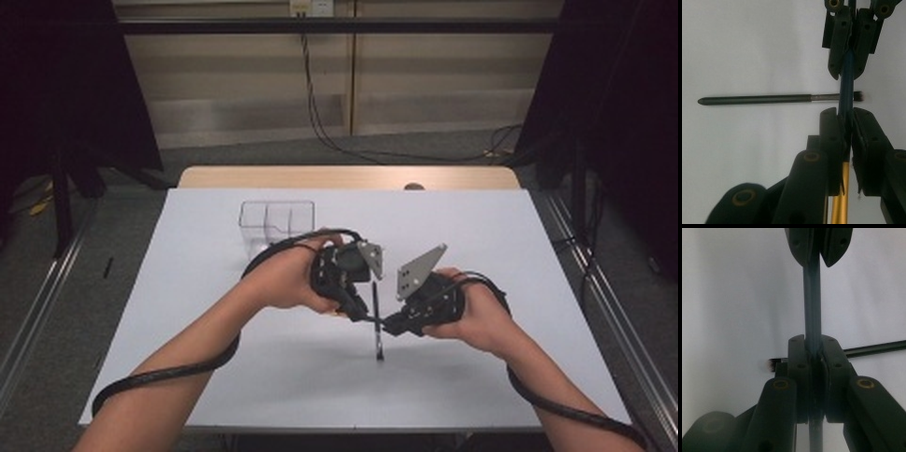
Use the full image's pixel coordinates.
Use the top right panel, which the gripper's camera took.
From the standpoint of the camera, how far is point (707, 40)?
0.679 feet

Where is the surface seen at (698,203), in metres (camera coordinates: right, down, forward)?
(-0.081, 0.079, 0.189)

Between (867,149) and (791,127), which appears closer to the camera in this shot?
(867,149)

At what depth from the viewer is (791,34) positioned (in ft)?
0.667

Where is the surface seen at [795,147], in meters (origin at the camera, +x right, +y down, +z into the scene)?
(0.002, 0.033, 0.189)

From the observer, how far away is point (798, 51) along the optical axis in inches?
7.91

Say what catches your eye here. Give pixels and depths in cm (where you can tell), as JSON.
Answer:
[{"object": "black brush", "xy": [766, 98], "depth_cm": 19.2}, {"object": "blue-and-gold brush", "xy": [845, 84]}]

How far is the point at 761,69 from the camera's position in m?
0.201

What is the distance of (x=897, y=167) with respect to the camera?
5.9cm

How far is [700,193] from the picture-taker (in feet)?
0.622

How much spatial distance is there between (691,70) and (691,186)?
105mm

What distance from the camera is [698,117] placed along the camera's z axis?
198mm

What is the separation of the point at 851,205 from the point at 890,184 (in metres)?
0.134

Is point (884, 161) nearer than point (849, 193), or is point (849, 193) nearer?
point (884, 161)

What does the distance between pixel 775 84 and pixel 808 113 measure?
4.2cm

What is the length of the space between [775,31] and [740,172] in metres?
0.138

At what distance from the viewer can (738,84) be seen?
0.656 ft

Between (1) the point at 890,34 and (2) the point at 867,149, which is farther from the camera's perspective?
(1) the point at 890,34
